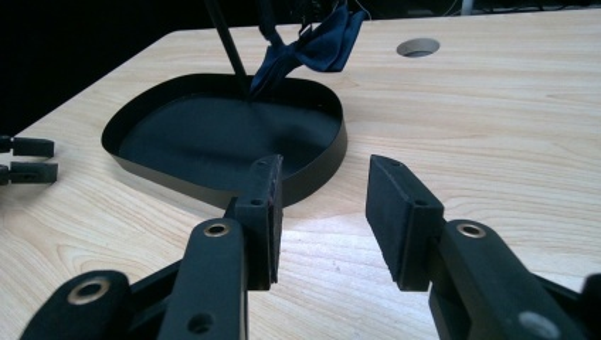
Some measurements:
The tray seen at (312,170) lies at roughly 23.3 centimetres from the camera.
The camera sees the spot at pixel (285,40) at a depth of 48.7 centimetres.
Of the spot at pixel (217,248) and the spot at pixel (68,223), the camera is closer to the spot at pixel (217,248).
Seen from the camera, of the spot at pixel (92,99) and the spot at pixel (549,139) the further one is the spot at pixel (92,99).
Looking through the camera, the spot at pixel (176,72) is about 50.6 centimetres away.
